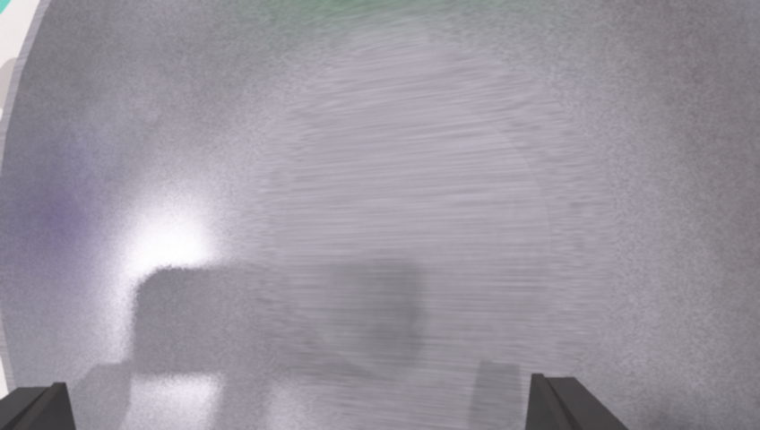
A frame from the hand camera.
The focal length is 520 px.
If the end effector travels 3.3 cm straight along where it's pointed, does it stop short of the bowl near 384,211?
Yes.
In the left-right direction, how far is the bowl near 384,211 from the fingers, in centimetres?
1.7 cm right.
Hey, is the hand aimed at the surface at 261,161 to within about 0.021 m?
No.
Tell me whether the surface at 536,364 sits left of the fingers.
No.
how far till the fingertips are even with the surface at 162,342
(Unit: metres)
0.042 m.
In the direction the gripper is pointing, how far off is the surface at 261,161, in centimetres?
6.1 cm.
